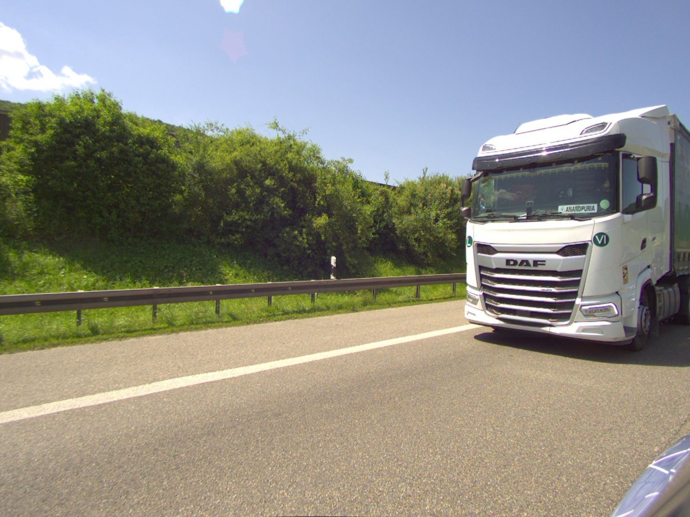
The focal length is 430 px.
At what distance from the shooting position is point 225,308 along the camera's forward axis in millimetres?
9263

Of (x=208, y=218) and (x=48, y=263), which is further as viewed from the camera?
(x=208, y=218)

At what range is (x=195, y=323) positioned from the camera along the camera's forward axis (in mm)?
8039

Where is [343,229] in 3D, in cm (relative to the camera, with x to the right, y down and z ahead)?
(-5, -94, 1454)

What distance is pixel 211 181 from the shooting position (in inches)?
542

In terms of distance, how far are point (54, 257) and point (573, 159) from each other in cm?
1125

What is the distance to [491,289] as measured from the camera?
7348 mm

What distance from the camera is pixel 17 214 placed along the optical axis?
10259 millimetres

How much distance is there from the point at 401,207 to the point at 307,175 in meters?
7.46

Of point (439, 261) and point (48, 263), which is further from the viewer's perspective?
point (439, 261)

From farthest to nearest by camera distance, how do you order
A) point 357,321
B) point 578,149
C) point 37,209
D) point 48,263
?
point 37,209 > point 48,263 > point 357,321 > point 578,149

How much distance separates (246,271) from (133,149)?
4.58 m

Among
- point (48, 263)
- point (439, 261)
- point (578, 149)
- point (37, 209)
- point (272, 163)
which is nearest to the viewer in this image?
point (578, 149)

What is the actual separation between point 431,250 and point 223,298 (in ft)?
40.6

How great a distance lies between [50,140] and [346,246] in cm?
892

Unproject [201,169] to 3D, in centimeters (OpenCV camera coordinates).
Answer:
(-467, -277, 1357)

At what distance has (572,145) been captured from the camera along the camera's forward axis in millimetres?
6459

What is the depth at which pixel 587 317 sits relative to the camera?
20.9 ft

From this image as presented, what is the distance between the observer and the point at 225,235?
13598 mm

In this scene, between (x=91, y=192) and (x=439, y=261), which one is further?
(x=439, y=261)

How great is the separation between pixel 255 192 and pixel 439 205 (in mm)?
10706

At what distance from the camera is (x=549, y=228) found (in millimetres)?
6682

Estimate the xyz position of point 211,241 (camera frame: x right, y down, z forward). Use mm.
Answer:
(-4287, -515, 13517)
